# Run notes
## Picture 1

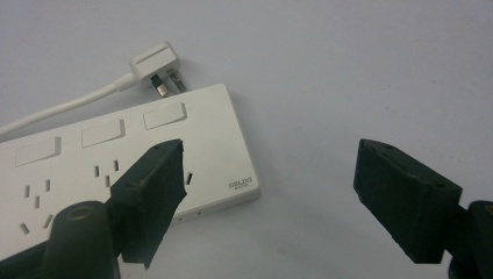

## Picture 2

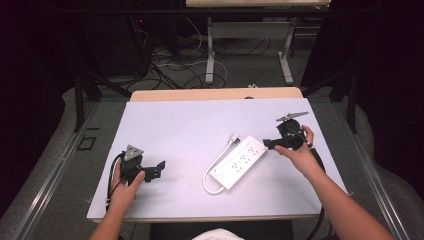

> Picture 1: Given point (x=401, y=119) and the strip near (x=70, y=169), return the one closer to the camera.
the strip near (x=70, y=169)
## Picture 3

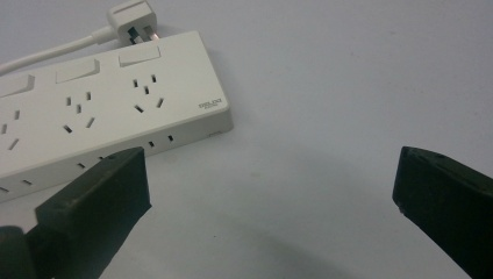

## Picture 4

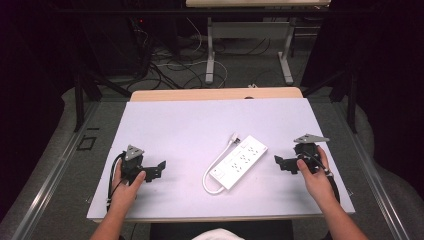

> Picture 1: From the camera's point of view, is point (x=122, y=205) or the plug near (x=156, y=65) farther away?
the plug near (x=156, y=65)
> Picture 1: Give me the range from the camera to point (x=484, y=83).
0.210 metres
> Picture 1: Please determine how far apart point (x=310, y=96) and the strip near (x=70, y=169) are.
0.184 metres
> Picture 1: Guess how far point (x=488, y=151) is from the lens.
0.187 metres
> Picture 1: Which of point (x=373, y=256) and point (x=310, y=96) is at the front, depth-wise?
point (x=373, y=256)
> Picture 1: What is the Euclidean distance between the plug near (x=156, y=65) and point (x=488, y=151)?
0.256 metres
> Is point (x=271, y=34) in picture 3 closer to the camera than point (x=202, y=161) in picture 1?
no
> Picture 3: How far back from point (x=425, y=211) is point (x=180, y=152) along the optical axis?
0.093 metres
